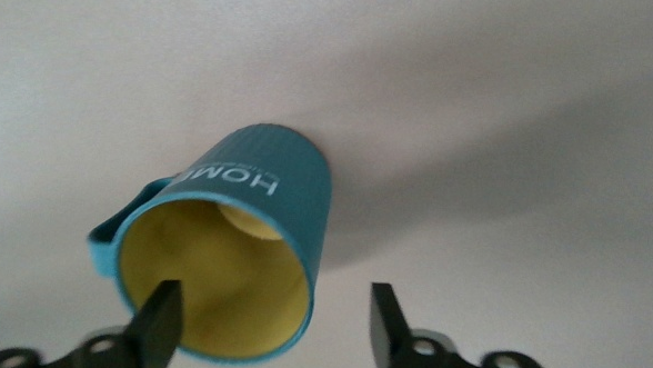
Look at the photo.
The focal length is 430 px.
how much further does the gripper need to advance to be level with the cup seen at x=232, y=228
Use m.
Roughly 0.096 metres.
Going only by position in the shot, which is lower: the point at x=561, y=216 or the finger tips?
The finger tips.
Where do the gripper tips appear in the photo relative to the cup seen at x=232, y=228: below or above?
Below.
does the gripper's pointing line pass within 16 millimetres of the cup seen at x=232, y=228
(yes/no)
No
